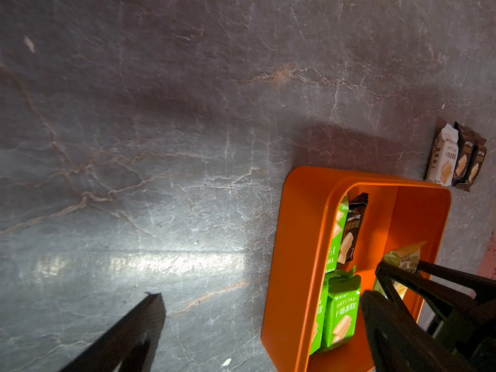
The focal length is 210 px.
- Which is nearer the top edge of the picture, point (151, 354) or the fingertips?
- The fingertips
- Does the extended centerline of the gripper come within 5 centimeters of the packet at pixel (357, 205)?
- No
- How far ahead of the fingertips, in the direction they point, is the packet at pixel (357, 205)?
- About 11.6 centimeters
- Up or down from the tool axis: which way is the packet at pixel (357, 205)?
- Down
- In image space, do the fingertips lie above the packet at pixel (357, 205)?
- No
